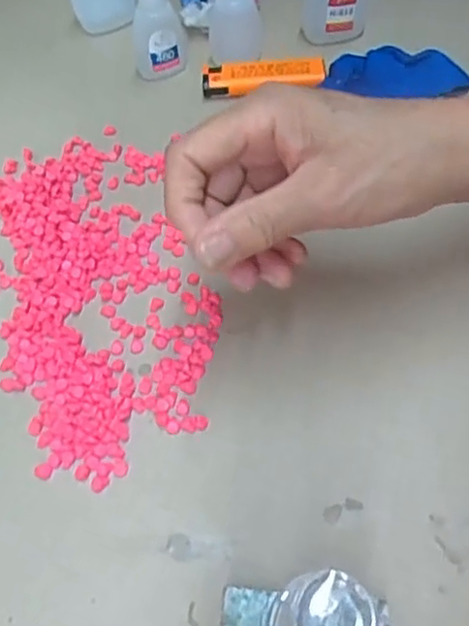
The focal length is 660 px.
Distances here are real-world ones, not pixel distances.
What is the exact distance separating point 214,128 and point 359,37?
0.255 metres

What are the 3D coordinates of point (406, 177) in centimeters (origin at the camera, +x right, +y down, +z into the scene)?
(6.6, -5.2, 25.2)

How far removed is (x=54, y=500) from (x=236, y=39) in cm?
31.2

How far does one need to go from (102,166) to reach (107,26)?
146 millimetres

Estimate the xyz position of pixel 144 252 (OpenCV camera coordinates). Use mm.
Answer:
(-49, -33, 358)

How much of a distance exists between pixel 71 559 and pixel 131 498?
34 millimetres

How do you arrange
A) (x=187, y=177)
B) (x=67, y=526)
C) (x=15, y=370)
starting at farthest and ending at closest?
(x=15, y=370)
(x=67, y=526)
(x=187, y=177)

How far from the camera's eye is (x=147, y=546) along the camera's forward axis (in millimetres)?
279

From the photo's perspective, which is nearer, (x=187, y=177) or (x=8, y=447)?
(x=187, y=177)

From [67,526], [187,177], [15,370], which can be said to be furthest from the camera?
[15,370]

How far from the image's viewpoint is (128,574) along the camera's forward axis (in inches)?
10.78

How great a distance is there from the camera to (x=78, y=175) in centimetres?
39.4

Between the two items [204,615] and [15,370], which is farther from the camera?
[15,370]

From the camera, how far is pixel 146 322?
0.335m

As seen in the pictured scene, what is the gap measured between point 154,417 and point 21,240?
135 mm

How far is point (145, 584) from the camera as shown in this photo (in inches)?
10.69

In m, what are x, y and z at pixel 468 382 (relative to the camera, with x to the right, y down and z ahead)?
(0.107, 0.032, 0.310)

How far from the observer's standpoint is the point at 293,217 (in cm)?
25.1

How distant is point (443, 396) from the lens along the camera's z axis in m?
0.308

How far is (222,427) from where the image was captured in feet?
0.998

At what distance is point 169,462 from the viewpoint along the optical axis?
0.297m

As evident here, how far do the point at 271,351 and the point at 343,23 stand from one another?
0.255 meters

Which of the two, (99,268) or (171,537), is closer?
(171,537)
